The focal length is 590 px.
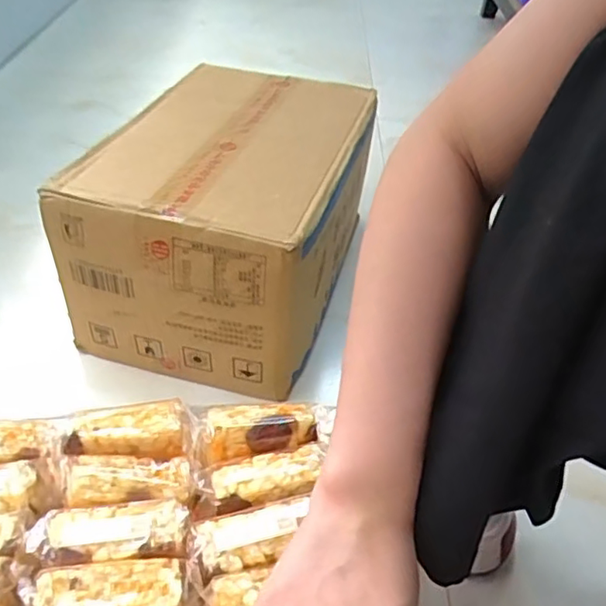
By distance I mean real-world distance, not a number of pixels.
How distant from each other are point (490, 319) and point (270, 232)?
268 millimetres

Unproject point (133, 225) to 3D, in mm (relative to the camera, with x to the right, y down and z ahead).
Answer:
(-153, -70, 538)

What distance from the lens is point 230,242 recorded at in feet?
1.693

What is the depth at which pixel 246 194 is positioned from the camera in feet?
1.852

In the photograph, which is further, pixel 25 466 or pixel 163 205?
pixel 163 205

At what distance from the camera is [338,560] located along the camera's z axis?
28.2cm

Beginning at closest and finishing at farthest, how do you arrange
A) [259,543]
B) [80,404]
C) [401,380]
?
[401,380], [259,543], [80,404]

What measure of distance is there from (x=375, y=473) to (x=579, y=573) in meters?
0.316

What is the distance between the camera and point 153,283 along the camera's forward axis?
1.844ft

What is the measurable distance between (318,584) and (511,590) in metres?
0.286

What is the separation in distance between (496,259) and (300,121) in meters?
0.514

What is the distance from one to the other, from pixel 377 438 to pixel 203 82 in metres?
0.619

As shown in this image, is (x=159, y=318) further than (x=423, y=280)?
Yes

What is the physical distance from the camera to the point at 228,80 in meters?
0.787

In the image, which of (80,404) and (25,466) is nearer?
(25,466)

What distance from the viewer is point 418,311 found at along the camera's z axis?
0.317 meters

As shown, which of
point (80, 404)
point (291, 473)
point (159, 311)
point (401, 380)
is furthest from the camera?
point (80, 404)

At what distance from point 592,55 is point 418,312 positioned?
142 millimetres

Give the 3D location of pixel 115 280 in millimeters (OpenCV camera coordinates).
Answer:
(-181, -22, 573)

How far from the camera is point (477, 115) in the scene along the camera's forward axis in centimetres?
31.0

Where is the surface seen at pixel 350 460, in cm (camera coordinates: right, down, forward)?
(2.4, 8.1, 30.5)

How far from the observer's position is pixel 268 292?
528 millimetres

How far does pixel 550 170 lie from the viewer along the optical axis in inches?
9.85
